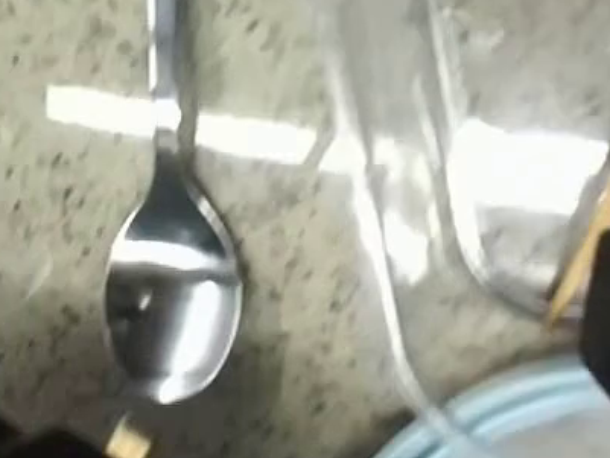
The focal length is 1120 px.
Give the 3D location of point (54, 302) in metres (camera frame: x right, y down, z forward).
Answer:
(-0.075, 0.022, 0.330)

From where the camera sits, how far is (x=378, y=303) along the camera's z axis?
31.0cm

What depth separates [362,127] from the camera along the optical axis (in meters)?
0.294

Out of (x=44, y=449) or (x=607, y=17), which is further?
(x=607, y=17)

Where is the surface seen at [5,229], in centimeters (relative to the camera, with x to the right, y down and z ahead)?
(-8.9, 0.0, 32.5)

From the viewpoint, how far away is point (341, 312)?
31.3cm

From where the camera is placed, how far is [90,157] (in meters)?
0.312

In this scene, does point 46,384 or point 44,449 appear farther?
point 46,384

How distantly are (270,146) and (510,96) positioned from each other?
0.201 ft

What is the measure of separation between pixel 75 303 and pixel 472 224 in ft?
0.382

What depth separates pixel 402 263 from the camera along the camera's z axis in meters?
0.304

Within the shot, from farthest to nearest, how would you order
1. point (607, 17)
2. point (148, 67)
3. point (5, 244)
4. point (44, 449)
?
point (5, 244)
point (148, 67)
point (607, 17)
point (44, 449)

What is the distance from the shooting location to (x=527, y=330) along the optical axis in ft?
0.998

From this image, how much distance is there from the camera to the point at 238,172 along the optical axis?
305 millimetres

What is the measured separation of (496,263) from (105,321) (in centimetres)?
10.6

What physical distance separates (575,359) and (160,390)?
0.106m

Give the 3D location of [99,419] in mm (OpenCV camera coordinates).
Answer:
(-63, 59, 342)

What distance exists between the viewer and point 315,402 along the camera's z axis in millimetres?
325

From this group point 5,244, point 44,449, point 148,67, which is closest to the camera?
point 44,449

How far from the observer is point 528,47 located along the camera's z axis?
28.0 centimetres

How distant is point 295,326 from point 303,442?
3.6 centimetres

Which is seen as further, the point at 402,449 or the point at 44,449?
the point at 402,449

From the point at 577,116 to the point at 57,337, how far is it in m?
0.159
